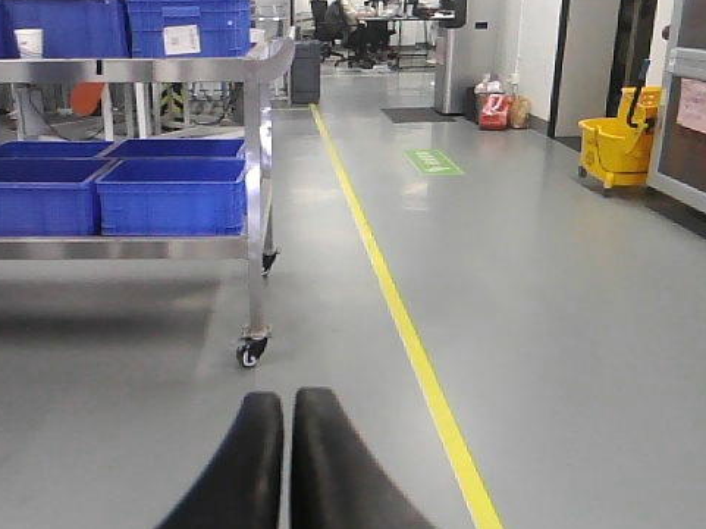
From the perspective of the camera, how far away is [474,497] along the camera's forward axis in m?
1.578

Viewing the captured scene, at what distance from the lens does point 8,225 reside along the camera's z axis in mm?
1939

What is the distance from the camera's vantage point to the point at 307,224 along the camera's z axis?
334.7 cm

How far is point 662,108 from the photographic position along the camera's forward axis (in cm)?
351.6

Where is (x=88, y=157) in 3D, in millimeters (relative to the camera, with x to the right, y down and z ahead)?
(-823, -333, 2218)

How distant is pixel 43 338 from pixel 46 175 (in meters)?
0.503

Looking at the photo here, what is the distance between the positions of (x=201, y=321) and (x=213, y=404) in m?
0.512

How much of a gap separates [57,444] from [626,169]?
10.172ft

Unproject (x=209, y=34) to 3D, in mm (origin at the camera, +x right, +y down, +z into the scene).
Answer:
(-389, -624, 1950)

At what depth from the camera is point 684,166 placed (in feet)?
11.066

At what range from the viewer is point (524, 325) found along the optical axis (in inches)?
94.00

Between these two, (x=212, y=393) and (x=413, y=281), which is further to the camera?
(x=413, y=281)

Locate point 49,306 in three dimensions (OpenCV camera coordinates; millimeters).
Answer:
(-1031, 143, 2412)

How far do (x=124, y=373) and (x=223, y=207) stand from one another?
0.549 meters

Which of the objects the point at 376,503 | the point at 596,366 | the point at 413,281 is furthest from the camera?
the point at 413,281

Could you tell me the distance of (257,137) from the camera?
6.065 ft

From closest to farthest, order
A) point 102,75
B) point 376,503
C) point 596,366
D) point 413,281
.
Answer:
1. point 376,503
2. point 102,75
3. point 596,366
4. point 413,281

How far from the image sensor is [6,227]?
1.941 meters

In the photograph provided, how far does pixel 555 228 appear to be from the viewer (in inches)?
131.68

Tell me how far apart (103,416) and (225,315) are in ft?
2.164

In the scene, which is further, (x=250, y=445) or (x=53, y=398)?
(x=53, y=398)

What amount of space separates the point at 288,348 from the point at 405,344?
1.175 feet

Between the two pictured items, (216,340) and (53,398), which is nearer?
(53,398)
